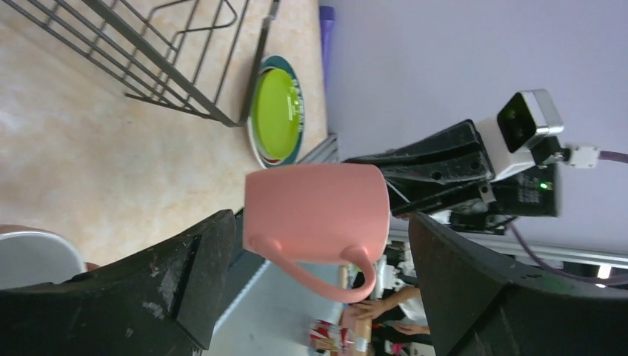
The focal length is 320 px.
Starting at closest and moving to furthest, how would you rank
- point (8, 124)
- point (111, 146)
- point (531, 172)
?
1. point (8, 124)
2. point (111, 146)
3. point (531, 172)

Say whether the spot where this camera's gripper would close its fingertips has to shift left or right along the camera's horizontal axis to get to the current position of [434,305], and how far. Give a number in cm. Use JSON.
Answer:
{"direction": "right", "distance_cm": 4.1}

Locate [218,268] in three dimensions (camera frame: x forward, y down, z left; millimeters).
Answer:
(125, 35, 40)

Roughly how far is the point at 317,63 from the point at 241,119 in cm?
51.6

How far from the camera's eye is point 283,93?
56.7 centimetres

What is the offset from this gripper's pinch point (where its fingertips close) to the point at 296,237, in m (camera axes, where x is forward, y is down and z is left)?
(0.076, 0.022, 0.016)

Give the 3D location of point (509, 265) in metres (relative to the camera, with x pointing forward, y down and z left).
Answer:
(0.084, 0.023, -0.051)

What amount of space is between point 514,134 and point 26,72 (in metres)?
0.38

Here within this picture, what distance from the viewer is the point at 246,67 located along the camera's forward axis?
0.48 m

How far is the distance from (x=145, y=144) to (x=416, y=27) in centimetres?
66.2

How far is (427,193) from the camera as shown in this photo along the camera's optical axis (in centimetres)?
29.8

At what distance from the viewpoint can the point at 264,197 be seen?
0.759 feet

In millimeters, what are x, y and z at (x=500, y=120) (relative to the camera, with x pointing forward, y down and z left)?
(283, -51, -161)

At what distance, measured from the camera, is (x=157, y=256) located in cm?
8.9

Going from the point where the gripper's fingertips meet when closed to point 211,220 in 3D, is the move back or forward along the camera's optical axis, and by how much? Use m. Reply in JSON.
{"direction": "back", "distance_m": 0.025}

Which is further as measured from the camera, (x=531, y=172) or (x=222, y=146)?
(x=222, y=146)

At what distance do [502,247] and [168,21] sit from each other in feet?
2.86

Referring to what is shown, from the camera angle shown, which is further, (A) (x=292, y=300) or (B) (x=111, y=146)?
(A) (x=292, y=300)

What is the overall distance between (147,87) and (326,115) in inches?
25.90

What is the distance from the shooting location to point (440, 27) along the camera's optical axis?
72.6 centimetres

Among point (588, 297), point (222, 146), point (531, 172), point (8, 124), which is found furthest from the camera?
point (222, 146)

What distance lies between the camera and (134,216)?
317 millimetres

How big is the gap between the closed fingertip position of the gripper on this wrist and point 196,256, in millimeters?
61

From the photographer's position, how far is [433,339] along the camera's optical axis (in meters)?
0.12

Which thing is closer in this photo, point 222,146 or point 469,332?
point 469,332

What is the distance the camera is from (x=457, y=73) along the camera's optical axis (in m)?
0.75

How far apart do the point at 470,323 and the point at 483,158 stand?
0.22 meters
